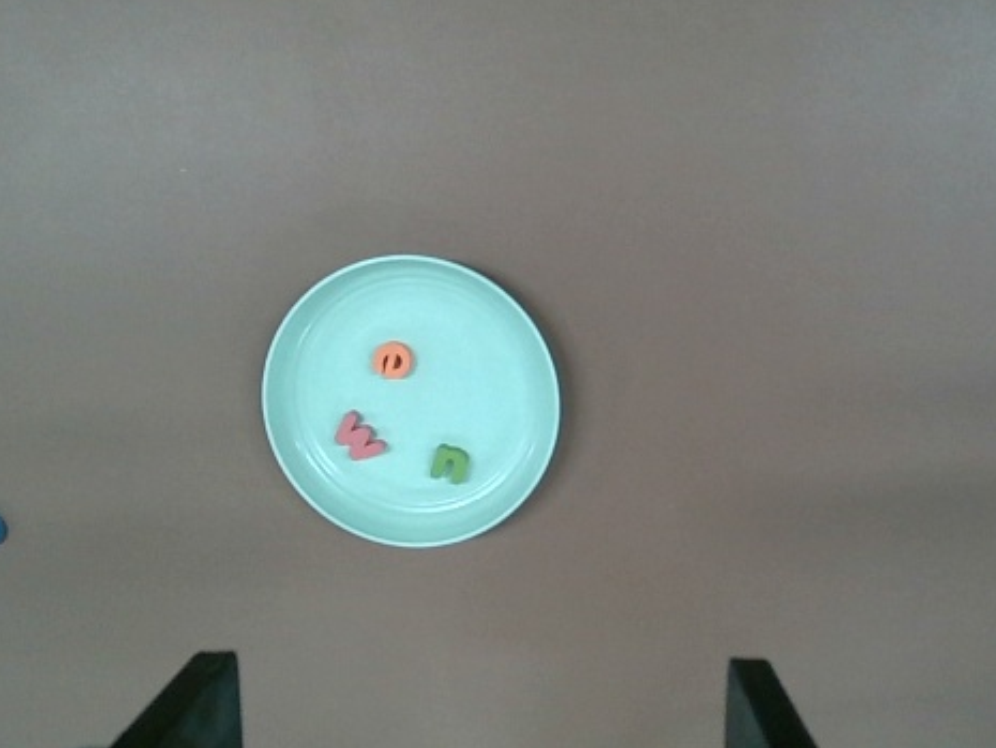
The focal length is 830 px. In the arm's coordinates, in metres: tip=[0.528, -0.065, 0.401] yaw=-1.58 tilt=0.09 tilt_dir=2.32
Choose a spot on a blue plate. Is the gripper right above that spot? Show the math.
Blue plate: pixel (480, 391)
Spot straight below the gripper: (562, 355)
Gap right in the picture ≈ -0.055 m
Gap up in the picture ≈ -0.023 m
Picture right, in the arm's axes = (cos(yaw), sin(yaw)) = (cos(-1.58), sin(-1.58)) = (-0.009, -1.000)
Picture up, in the arm's axes = (-sin(yaw), cos(yaw)) = (1.000, -0.009)
Move = gap right × picture right + gap up × picture up = -0.055 × (-0.009, -1.000) + (-0.023) × (1.000, -0.009) = (-0.023, 0.055) m
New position = tip + move = (0.528, -0.065) + (-0.023, 0.055) = (0.505, -0.010) m
Distance to move = √((-0.023)² + 0.055²) = 0.060 m
Lined up (within 0.02 m)? 0.060 ≥ 0.02, so no
